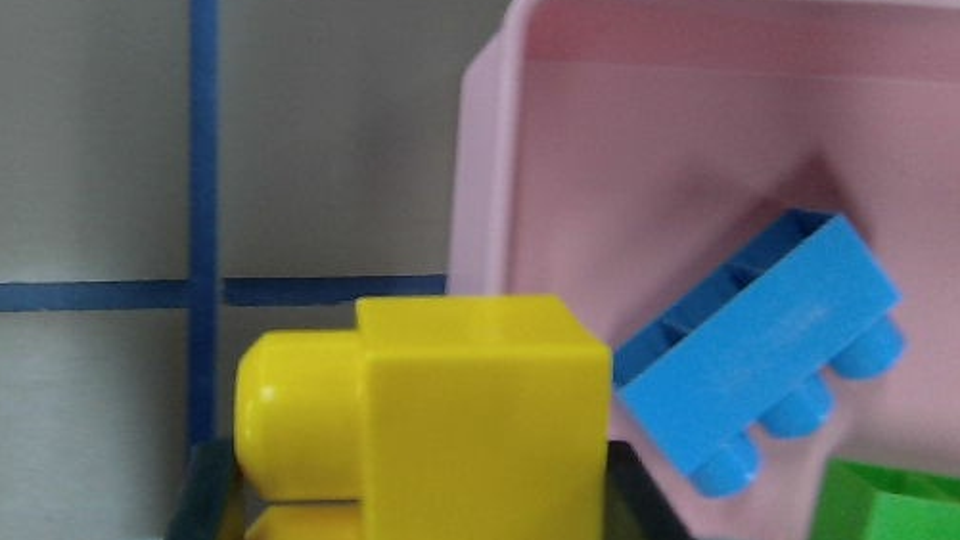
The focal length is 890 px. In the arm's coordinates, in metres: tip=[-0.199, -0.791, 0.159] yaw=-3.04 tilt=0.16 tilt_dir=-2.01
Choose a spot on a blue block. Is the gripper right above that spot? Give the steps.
Blue block: at (731, 357)
Where the gripper would land: (424, 477)
Gap right in the picture ≈ 0.121 m
Gap up in the picture ≈ -0.007 m, after correcting for the viewing angle (in raw pixels, the point is above the landing spot)
Picture right, in the arm's axes = (cos(yaw), sin(yaw)) = (cos(-3.04), sin(-3.04)) = (-0.995, -0.101)
Picture up, in the arm's axes = (-sin(yaw), cos(yaw)) = (0.101, -0.995)
Move = gap right · picture right + gap up · picture up = 0.121 · (-0.995, -0.101) + (-0.007) · (0.101, -0.995) = (-0.121, -0.005) m
Goal = tip + move = (-0.199, -0.791) + (-0.121, -0.005) = (-0.320, -0.796) m
Distance to move = √((-0.121)² + (-0.005)²) = 0.121 m
Lined up (within 0.02 m)? 0.121 ≥ 0.02, so no
